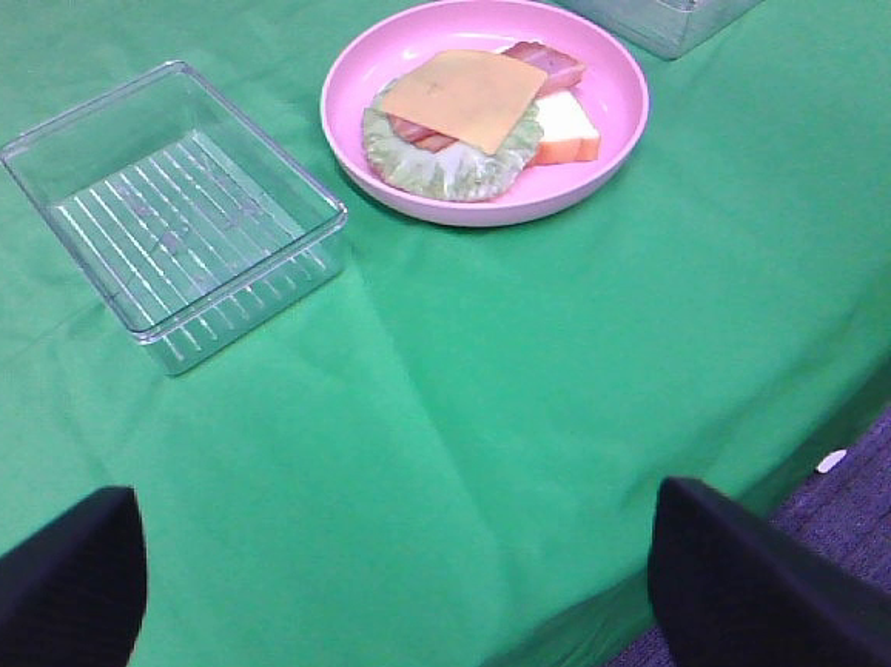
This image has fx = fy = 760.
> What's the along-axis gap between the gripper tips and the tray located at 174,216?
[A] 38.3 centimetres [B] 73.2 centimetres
[A] 38.3 centimetres
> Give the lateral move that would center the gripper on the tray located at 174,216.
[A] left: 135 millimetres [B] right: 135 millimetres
[A] left: 135 millimetres
